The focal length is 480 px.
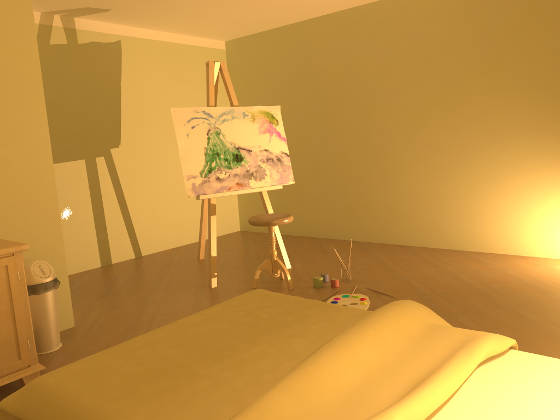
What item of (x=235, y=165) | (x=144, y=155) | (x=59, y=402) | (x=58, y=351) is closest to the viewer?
(x=59, y=402)

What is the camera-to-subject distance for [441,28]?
434cm

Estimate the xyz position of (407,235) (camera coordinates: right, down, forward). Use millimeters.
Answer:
(1273, 255, 4856)

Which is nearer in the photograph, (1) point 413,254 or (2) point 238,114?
(2) point 238,114

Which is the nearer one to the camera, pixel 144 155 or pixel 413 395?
pixel 413 395

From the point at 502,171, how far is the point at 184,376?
360 centimetres

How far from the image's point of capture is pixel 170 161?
5.47 metres

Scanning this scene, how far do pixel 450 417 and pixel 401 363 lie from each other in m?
0.25

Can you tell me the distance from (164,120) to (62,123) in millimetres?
1167

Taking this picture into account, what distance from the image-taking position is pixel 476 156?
4315 mm

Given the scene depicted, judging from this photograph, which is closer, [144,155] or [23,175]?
[23,175]

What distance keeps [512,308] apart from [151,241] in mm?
3676

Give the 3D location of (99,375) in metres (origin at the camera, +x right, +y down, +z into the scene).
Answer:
(-0.57, 0.52, 1.52)

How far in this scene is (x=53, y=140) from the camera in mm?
4451

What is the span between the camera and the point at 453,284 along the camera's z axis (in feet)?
11.6

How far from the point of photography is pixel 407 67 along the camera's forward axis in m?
4.60

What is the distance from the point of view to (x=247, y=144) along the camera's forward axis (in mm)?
4148

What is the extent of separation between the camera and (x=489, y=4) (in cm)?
407

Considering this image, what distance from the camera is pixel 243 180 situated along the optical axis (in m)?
4.07

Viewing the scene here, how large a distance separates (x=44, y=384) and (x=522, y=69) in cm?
405

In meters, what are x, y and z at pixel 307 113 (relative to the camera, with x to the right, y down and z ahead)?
(0.30, -1.08, 5.41)

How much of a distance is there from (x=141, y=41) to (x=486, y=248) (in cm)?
402

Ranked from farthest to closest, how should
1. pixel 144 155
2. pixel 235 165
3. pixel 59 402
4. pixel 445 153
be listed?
pixel 144 155 → pixel 445 153 → pixel 235 165 → pixel 59 402
